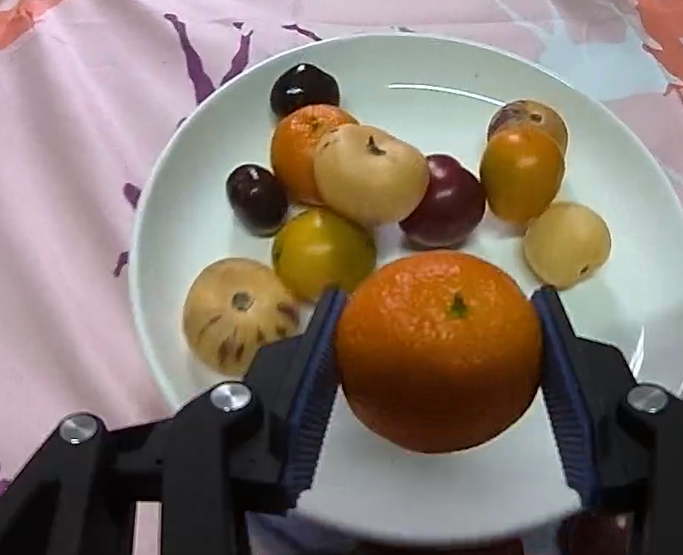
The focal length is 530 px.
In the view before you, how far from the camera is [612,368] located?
0.086 m

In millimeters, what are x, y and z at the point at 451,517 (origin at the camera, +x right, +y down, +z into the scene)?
(34, 87, 171)

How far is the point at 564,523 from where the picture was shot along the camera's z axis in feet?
0.614

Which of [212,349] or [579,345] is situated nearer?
[579,345]

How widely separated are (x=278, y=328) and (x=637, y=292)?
16.6 centimetres

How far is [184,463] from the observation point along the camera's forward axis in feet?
0.238

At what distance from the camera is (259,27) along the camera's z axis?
32.0 cm

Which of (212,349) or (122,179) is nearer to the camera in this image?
(212,349)

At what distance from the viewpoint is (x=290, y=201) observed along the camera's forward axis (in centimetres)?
24.2

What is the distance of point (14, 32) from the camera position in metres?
0.319

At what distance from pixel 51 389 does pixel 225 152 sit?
0.142 metres

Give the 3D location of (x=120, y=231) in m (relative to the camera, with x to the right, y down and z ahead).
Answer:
(-0.108, -0.017, 0.242)

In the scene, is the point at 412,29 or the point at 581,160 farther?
the point at 412,29

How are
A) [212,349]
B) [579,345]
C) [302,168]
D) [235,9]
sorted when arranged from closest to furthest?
[579,345], [212,349], [302,168], [235,9]

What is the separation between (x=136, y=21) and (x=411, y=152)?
246 mm

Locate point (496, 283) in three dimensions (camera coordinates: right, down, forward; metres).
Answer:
(0.032, 0.002, 0.107)

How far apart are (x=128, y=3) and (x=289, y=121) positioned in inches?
8.17

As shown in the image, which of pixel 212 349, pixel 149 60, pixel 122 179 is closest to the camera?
pixel 212 349

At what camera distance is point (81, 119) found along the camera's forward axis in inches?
10.73

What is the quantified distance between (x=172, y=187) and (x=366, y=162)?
9.3cm

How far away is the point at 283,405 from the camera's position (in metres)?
0.087

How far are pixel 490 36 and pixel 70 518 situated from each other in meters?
0.357

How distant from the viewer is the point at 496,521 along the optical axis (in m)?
0.166
